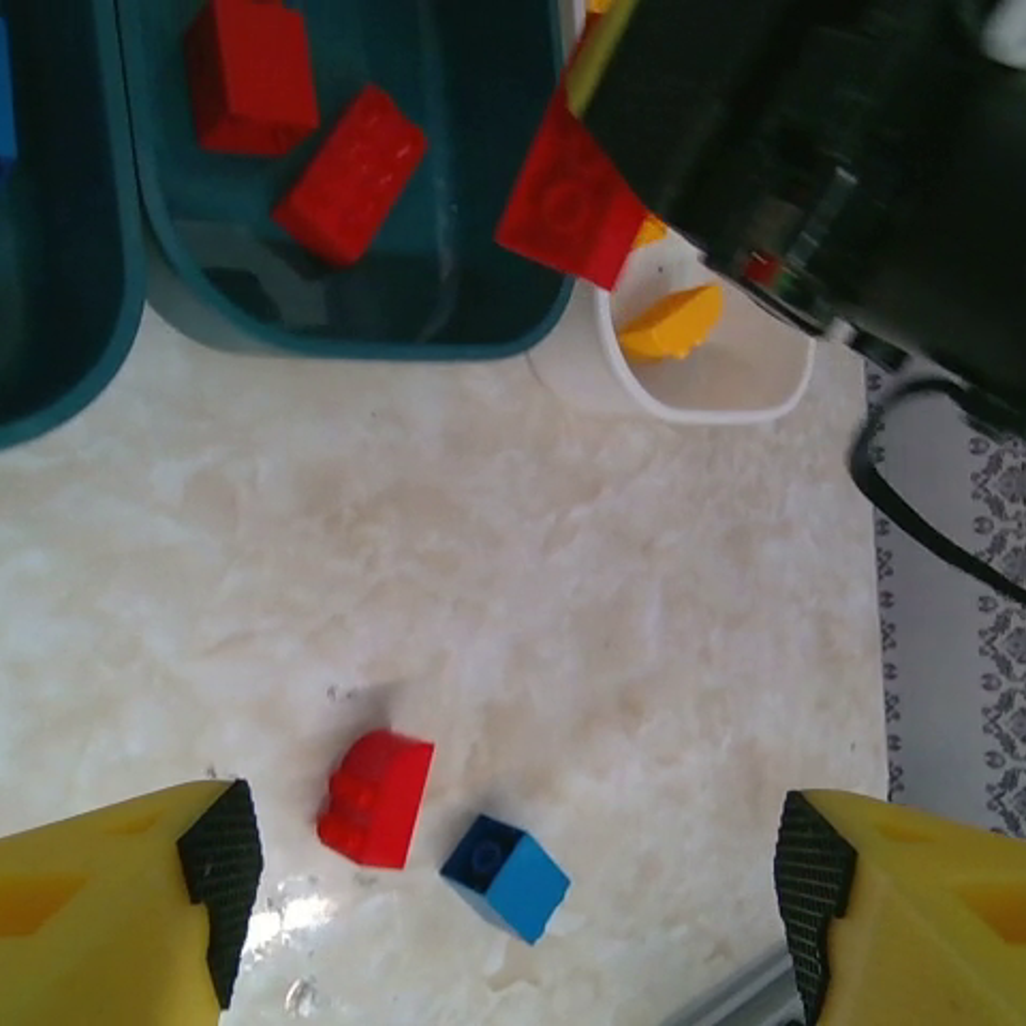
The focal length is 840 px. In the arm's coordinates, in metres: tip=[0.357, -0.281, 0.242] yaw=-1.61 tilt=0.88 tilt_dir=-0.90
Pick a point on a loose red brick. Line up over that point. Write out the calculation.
Loose red brick: at (377, 798)
Spot straight below the gripper: (31, 666)
Error right in the picture: about 0.108 m
Error up in the picture: about -0.052 m
Picture right, in the arm's axes = (cos(yaw), sin(yaw)) = (cos(-1.61), sin(-1.61)) = (-0.039, -0.999)
Picture up, in the arm's axes = (-sin(yaw), cos(yaw)) = (0.999, -0.039)
Move = error right * picture right + error up * picture up = 0.108 * (-0.039, -0.999) + (-0.052) * (0.999, -0.039) = (-0.056, -0.106) m
New position = tip + move = (0.357, -0.281) + (-0.056, -0.106) = (0.301, -0.387) m
Length of the move = sqrt((-0.056)^2 + (-0.106)^2) = 0.120 m
Lined up before the move (within 0.02 m)? 0.120 >= 0.02, so no
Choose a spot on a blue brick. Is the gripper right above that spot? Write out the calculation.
Blue brick: at (505, 879)
Spot straight below the gripper: (31, 666)
Error right in the picture: about 0.168 m
Error up in the picture: about -0.093 m
Picture right, in the arm's axes = (cos(yaw), sin(yaw)) = (cos(-1.61), sin(-1.61)) = (-0.039, -0.999)
Picture up, in the arm's axes = (-sin(yaw), cos(yaw)) = (0.999, -0.039)
Move = error right * picture right + error up * picture up = 0.168 * (-0.039, -0.999) + (-0.093) * (0.999, -0.039) = (-0.099, -0.164) m
New position = tip + move = (0.357, -0.281) + (-0.099, -0.164) = (0.258, -0.445) m
Length of the move = sqrt((-0.099)^2 + (-0.164)^2) = 0.192 m
Lined up (within 0.02 m)? 0.192 >= 0.02, so no
